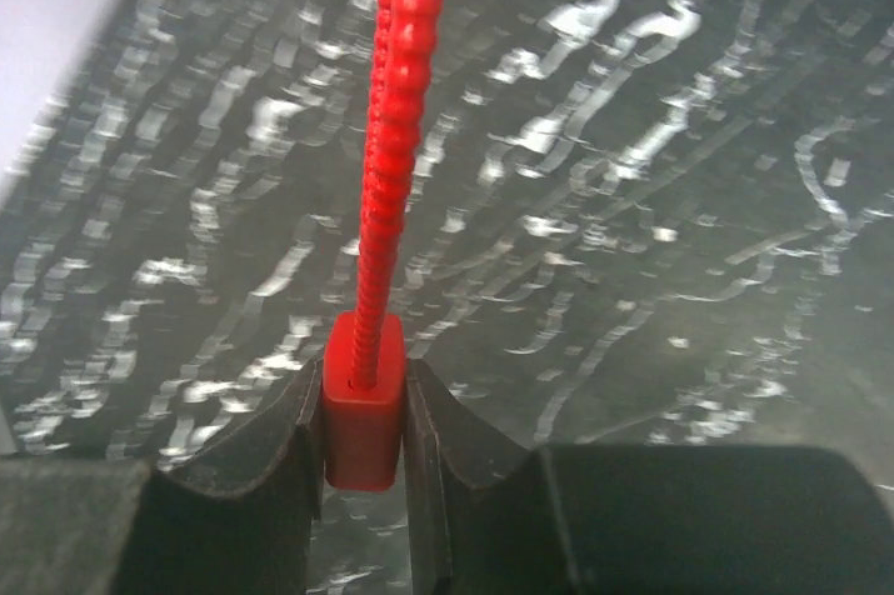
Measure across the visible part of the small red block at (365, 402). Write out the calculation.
True span ~ 1.7 cm
Endpoints: (322, 400), (402, 404)
Span in the image = sqrt((402 - 322)**2 + (404 - 400)**2) = 80 px
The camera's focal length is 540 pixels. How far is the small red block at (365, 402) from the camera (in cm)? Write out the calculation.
Distance from the camera = focal length * true span / span in the image = 540 * 1.7 / 80 = 11.5 cm
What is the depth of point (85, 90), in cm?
50.4
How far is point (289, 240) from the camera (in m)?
0.354
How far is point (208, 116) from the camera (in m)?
0.411
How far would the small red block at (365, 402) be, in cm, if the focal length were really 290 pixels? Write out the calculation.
Distance from the camera = focal length * true span / span in the image = 290 * 1.7 / 80 = 6.2 cm
